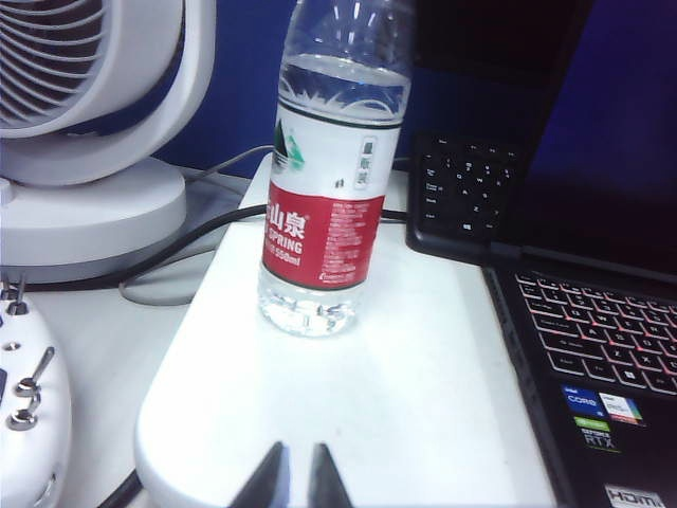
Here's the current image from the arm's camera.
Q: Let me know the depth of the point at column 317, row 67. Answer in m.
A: 0.201 meters
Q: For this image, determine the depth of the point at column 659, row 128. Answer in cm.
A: 32.3 centimeters
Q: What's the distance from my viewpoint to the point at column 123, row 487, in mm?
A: 219 millimeters
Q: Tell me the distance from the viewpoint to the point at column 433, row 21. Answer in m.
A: 0.404 meters
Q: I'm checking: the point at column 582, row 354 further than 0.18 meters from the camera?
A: yes
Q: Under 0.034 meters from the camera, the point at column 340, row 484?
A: no
